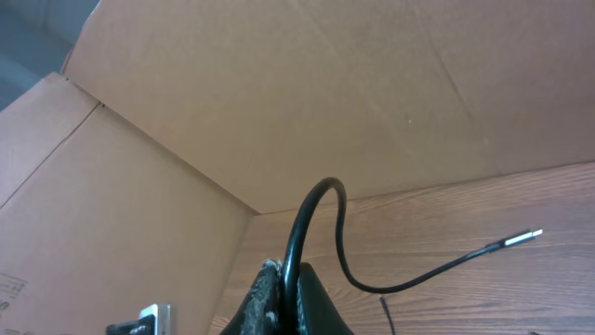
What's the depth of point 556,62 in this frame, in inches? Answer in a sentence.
From where the picture was taken, point 556,62 is about 16.4 in away.
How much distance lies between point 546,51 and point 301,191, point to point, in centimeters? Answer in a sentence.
The actual distance between point 546,51 and point 301,191 is close to 66.2 cm.
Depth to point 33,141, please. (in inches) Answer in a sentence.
From where the picture was taken, point 33,141 is about 32.8 in away.
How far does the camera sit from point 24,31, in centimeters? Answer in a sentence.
The camera sees point 24,31 at a depth of 150.0 cm.
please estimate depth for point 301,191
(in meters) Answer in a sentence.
From the viewpoint of this photo, point 301,191 is 0.937 m away.
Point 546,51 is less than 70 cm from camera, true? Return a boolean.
true
